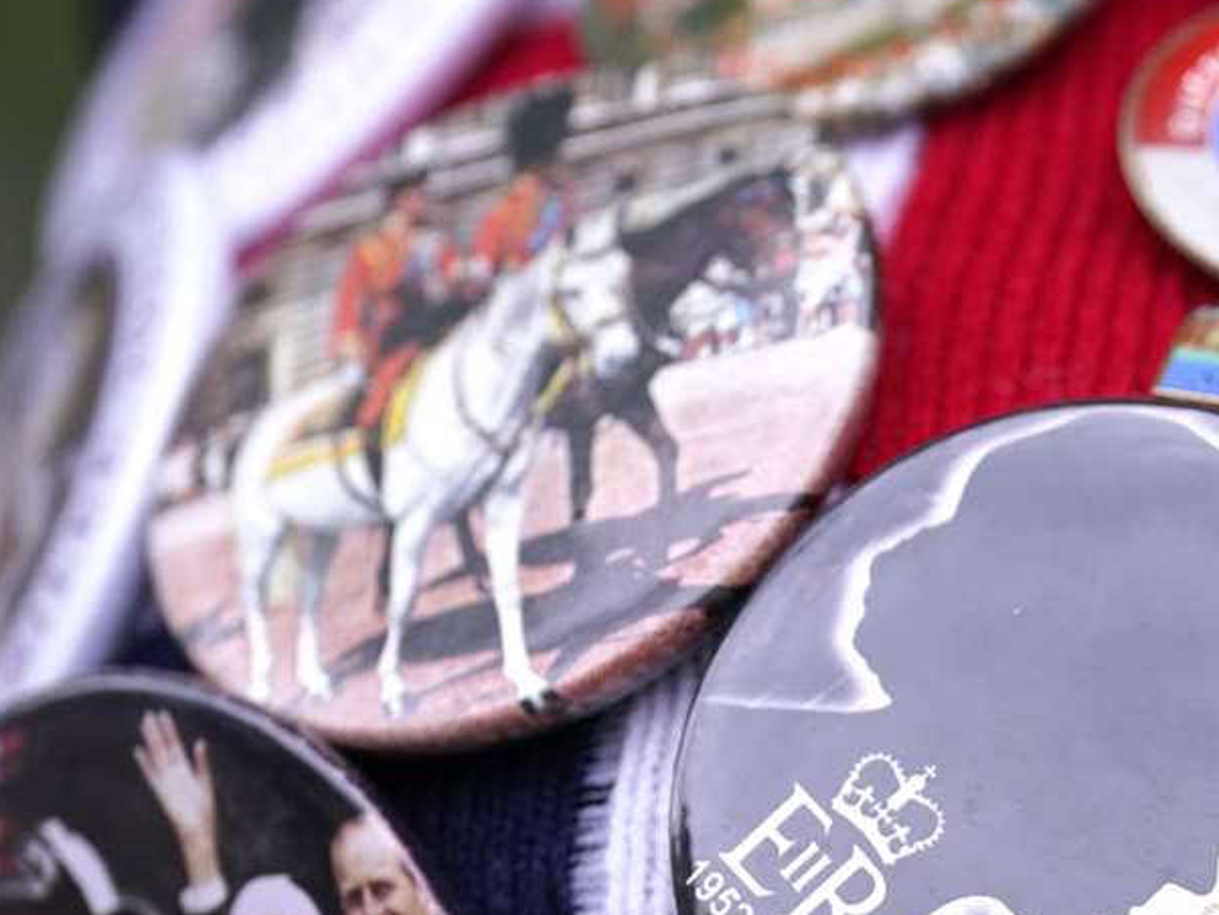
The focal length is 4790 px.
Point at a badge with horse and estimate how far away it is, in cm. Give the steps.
Location: (517, 413)
Endpoints: (203, 669), (839, 156)
Size in the image = √((839 − 203)² + (669 − 156)²) = 817 px
True size ≈ 5.1 cm
Depth = focal length × true size / size in the image = 4790 × 5.1 / 817 = 29.9 cm
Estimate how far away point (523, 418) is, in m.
0.30
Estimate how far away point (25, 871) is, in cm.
30.8
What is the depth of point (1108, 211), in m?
0.31
